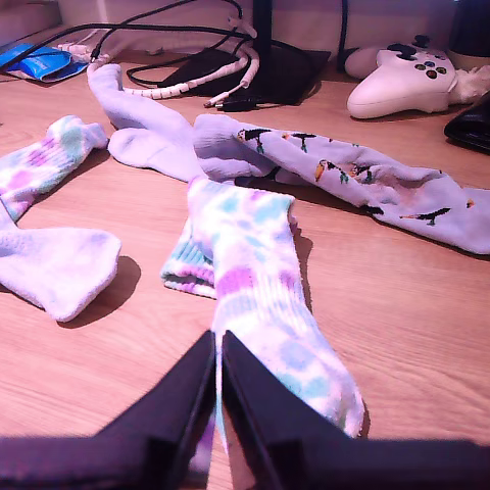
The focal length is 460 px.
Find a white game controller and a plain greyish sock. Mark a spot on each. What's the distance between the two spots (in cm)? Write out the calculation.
White game controller: at (411, 79), depth ≈ 45.9 cm
Plain greyish sock: at (153, 138), depth ≈ 44.3 cm
Gap in the image plane ≈ 26.1 cm
Depth gap = 45.9 - 44.3 = 1.6 cm
Distance = sqrt(gap in the image plane^2 + depth gap^2) = sqrt(26.1^2 + 1.6^2) = 26.1 cm
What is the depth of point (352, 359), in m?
0.246
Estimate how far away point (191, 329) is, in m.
0.269
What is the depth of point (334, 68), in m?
0.609
